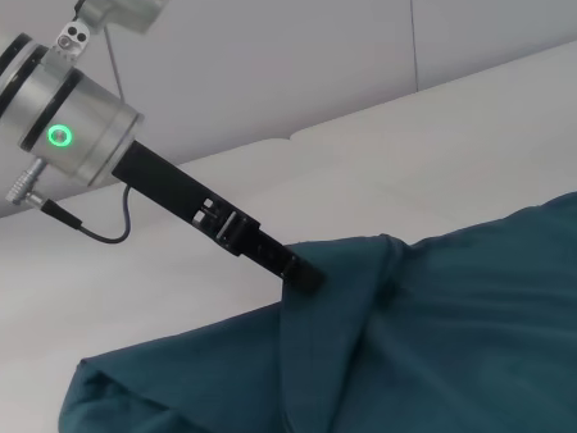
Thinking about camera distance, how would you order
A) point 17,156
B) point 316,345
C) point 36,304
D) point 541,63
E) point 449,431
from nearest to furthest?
point 449,431 → point 316,345 → point 36,304 → point 17,156 → point 541,63

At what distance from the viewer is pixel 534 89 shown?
0.937 metres

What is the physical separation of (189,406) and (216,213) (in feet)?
0.379

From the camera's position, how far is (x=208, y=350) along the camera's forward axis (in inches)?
20.18

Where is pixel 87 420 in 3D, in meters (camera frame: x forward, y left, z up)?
(0.471, 0.116, -0.119)

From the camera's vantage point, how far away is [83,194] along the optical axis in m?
0.828

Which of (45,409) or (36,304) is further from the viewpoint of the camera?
(36,304)

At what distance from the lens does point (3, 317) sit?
24.38 inches

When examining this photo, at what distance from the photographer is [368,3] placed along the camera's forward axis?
924 millimetres

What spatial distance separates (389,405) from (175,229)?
1.085 feet

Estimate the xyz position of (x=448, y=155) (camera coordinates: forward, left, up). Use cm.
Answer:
(78.3, -16.3, 6.2)

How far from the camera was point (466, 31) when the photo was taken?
1.009 m

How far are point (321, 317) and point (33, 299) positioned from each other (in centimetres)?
25.3

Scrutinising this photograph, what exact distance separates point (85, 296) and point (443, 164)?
359mm

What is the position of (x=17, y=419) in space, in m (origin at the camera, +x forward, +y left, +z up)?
(0.498, 0.165, -0.124)

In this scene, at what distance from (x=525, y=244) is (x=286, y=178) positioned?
28.0cm

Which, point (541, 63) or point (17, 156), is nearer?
point (17, 156)

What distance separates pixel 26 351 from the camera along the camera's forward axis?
56.7 centimetres

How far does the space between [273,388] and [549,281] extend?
20.9 cm

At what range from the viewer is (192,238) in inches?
27.34

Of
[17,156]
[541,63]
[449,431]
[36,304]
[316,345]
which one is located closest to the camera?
[449,431]

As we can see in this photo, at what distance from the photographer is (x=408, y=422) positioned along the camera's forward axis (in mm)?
429

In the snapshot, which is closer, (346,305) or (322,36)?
(346,305)
